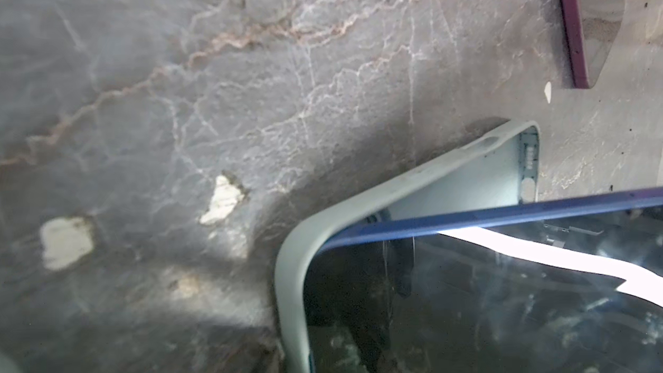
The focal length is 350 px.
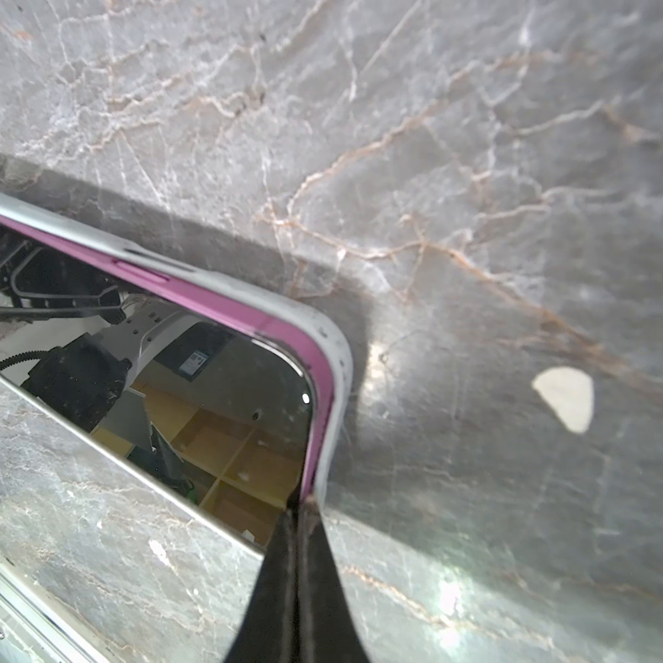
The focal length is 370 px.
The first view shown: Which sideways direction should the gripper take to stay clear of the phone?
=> Left.
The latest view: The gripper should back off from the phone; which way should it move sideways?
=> Right.
